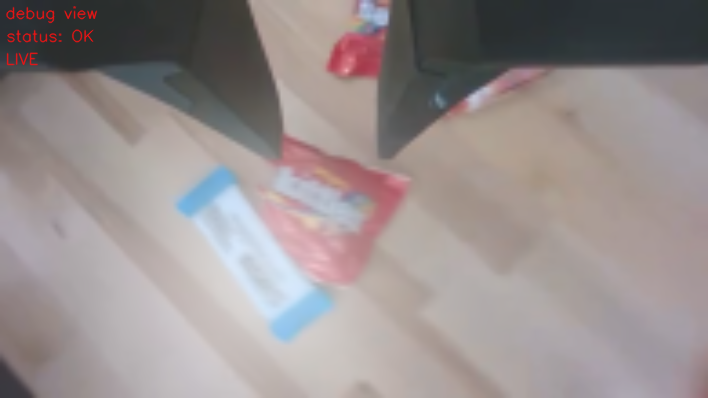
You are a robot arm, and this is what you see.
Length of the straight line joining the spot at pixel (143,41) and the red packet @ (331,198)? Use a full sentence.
distance from the spot at pixel (143,41) to the red packet @ (331,198) is roughly 13.1 cm
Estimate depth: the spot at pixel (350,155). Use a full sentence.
The distance from the camera to the spot at pixel (350,155) is 20.1 cm.
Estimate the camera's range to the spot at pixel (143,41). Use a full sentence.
The distance between the lens and the spot at pixel (143,41) is 4.9 cm.
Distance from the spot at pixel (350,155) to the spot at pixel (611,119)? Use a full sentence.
Between the spot at pixel (611,119) and the spot at pixel (350,155), the distance is 14.5 cm.
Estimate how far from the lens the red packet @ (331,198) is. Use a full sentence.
The picture puts the red packet @ (331,198) at a depth of 17.7 cm.
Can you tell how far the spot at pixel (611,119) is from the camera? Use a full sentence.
The spot at pixel (611,119) appears at a camera distance of 19.6 cm.
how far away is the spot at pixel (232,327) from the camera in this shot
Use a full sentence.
Measured from the camera, the spot at pixel (232,327) is 19.0 cm away.
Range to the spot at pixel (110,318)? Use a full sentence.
Seen from the camera, the spot at pixel (110,318) lies at a depth of 19.4 cm.
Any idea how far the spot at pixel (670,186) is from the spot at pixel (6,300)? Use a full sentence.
The spot at pixel (670,186) and the spot at pixel (6,300) are 36.7 cm apart.
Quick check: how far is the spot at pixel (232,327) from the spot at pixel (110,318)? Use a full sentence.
The vector from the spot at pixel (232,327) to the spot at pixel (110,318) has a length of 6.9 cm.
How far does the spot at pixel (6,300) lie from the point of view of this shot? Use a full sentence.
The distance between the lens and the spot at pixel (6,300) is 19.9 cm.
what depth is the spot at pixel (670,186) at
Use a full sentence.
The depth at the spot at pixel (670,186) is 18.9 cm.
